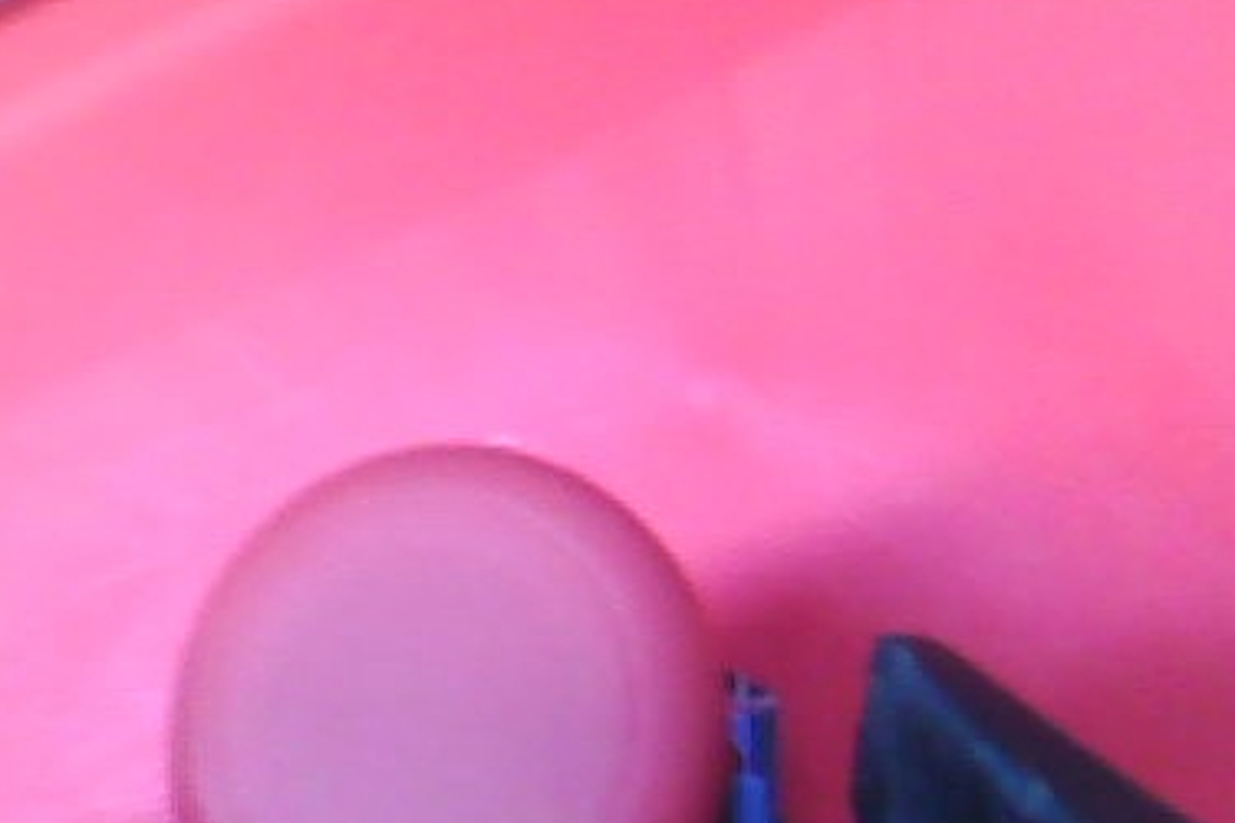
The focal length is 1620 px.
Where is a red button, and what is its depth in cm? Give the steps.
Location: (449, 709)
Edges: (176, 739), (722, 739)
Size in the image = 722 − 176 = 546 px
Actual size ≈ 3.7 cm
Depth = focal length × actual size ÷ size in the image = 1620 × 3.7 ÷ 546 = 11.0 cm
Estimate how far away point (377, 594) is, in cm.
11.2
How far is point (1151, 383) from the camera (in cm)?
17.8
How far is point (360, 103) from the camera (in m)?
0.223
